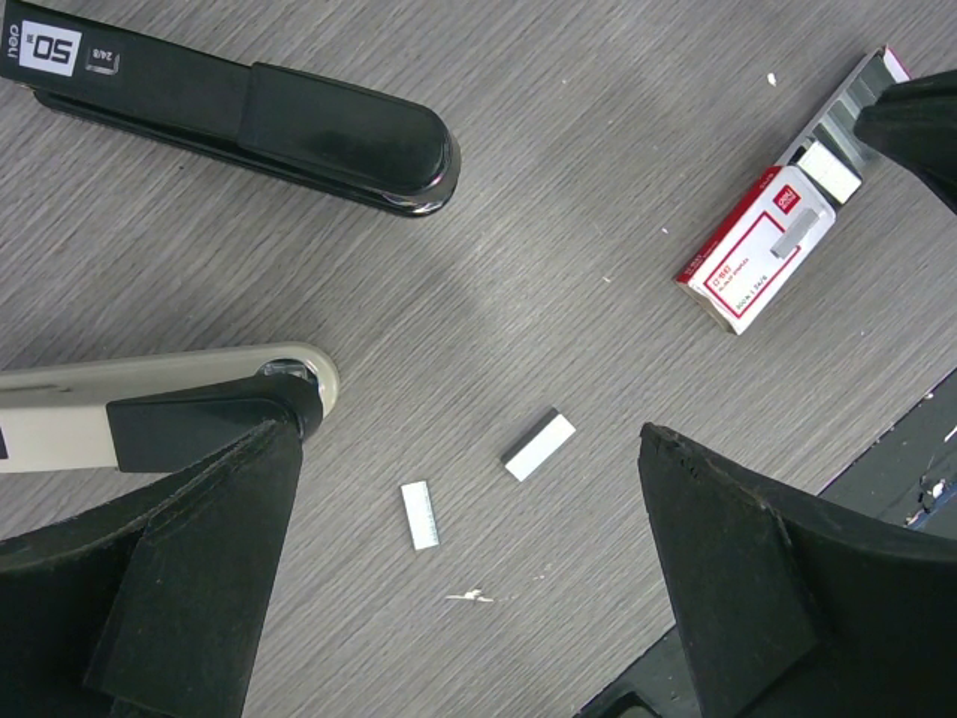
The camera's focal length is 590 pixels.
The side of the gripper that the beige stapler at 151,406 is on is the left.
The lateral move that lines the hand up with the black stapler at 241,105 is 2.6in left.
Measured along the approach axis, the fingertips are short of the beige stapler at 151,406 by 1.2in.
